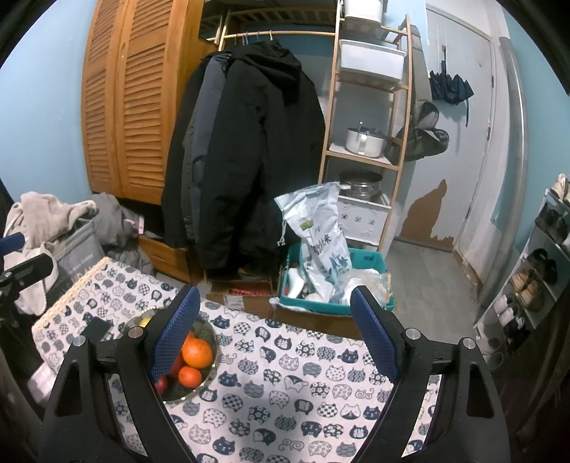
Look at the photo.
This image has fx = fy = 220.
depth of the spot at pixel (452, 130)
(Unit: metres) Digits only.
1.069

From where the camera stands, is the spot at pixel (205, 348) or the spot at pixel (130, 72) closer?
spot at pixel (205, 348)

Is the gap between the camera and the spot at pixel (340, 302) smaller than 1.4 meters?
Yes.

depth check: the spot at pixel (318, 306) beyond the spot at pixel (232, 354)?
Yes.

